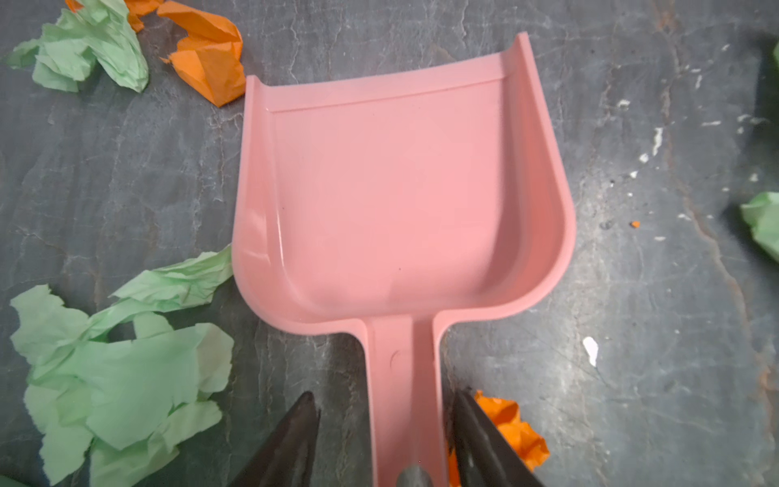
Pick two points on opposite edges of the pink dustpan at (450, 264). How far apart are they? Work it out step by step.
Physical size: about 12.5 cm
Opposite edges: (244, 297), (573, 246)
Apparent size = sqrt((573 - 244)^2 + (297 - 246)^2) = 333 px
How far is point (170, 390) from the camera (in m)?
0.118
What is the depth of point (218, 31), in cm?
15.4
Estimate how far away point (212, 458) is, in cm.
13.4
